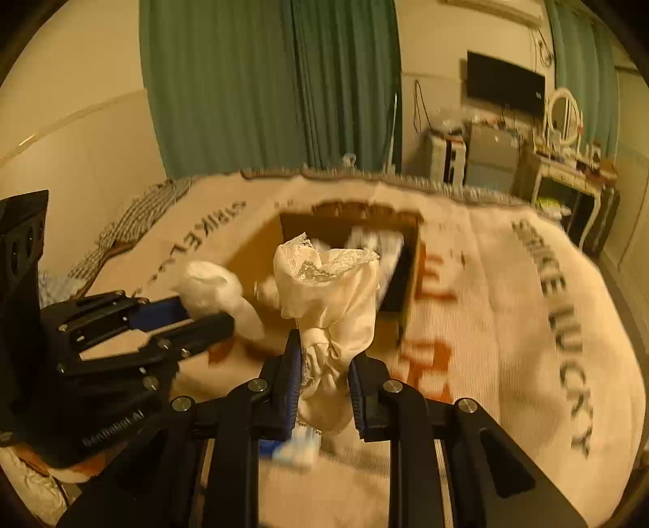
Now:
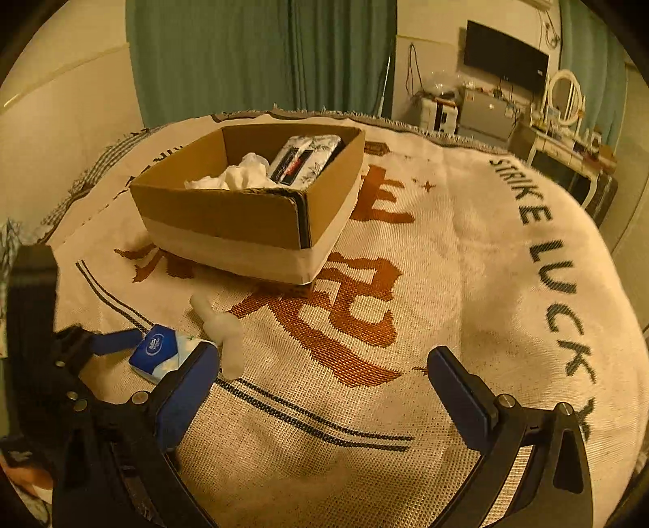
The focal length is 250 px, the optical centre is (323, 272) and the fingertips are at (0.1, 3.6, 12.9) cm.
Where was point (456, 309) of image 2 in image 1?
[494, 374]
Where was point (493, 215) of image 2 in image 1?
[519, 287]
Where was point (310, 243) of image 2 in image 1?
[400, 345]
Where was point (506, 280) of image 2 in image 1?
[530, 346]
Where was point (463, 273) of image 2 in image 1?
[498, 343]
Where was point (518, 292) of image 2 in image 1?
[539, 355]
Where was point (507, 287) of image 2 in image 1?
[531, 352]
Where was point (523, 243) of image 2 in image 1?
[543, 311]
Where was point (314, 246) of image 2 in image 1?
[400, 345]
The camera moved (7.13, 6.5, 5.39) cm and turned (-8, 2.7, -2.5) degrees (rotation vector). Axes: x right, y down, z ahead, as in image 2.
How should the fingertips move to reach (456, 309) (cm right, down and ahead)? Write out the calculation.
Same point in image 1: (494, 374)
Lens distortion: too large to triangulate
Depth by eye ≈ 21.1 cm
Right of the camera ≈ 12.6 cm
Down from the camera ≈ 3.5 cm
Offset = (right, down, depth) − fingertips = (12.6, 3.5, 21.1) − (0.1, 3.6, 12.9) = (12.5, -0.1, 8.2) cm
Between the fingers? no
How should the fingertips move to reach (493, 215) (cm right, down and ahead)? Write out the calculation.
Same point in image 1: (519, 287)
Lens distortion: too large to triangulate
Depth by eye ≈ 24.8 cm
Right of the camera ≈ 20.7 cm
Down from the camera ≈ -6.9 cm
Offset = (right, down, depth) − fingertips = (20.7, -6.9, 24.8) − (0.1, 3.6, 12.9) = (20.6, -10.5, 11.9) cm
Between the fingers? no
